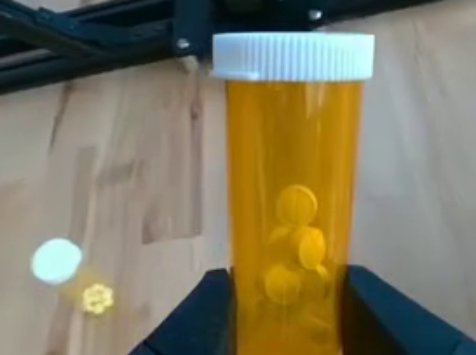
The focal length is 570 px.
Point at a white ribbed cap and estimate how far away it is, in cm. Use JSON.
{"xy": [262, 56], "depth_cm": 8.7}
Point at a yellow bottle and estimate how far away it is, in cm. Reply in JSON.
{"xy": [297, 73], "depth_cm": 8.7}
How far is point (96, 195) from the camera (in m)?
0.417
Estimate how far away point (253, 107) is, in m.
0.092
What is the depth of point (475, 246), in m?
0.327
